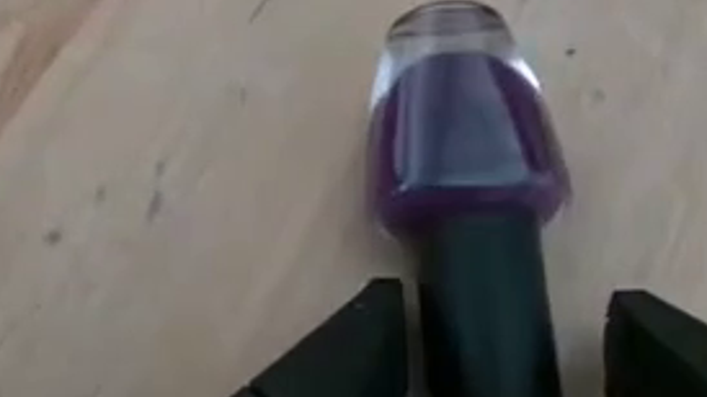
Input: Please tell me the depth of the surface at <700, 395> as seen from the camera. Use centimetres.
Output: 7.4 centimetres
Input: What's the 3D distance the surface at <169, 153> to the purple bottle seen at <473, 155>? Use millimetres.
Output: 42 millimetres
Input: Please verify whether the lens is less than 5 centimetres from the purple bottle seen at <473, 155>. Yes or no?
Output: no
